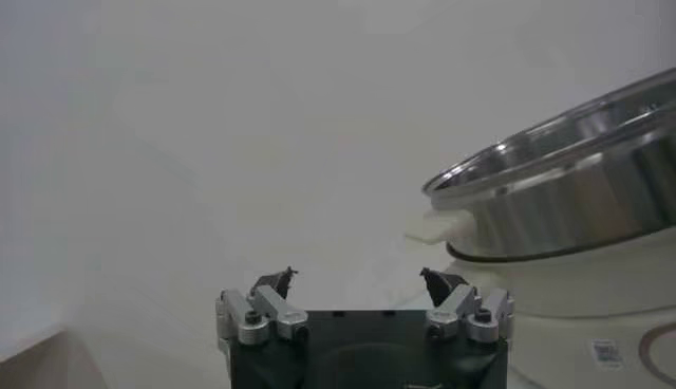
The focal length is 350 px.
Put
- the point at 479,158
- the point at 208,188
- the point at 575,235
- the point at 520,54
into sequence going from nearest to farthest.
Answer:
the point at 575,235
the point at 479,158
the point at 208,188
the point at 520,54

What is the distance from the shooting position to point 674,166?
22.4cm

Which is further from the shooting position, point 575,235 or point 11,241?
point 11,241

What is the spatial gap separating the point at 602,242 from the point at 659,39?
88.6 centimetres

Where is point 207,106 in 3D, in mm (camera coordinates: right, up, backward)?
(-222, 159, -590)

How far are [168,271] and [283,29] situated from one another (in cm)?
46.4

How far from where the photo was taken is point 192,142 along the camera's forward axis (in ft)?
1.928

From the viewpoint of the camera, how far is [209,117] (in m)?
0.592

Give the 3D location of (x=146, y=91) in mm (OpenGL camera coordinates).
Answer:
(-316, 179, -570)

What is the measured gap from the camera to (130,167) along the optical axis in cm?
57.0

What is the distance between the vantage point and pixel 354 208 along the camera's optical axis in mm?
652

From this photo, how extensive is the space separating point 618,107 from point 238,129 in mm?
546

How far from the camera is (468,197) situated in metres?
0.300

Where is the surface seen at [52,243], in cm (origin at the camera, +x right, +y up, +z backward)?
(-45.8, -6.9, -55.2)

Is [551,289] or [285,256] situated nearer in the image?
[551,289]

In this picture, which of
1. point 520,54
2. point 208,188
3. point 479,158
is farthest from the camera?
point 520,54

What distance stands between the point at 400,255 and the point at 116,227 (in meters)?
0.499

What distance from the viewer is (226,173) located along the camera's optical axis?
601 mm

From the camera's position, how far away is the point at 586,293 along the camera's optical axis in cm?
26.9

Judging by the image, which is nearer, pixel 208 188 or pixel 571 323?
pixel 571 323

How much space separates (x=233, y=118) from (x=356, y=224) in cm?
28.8

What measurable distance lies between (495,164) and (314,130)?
1.024ft

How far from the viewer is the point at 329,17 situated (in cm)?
63.5
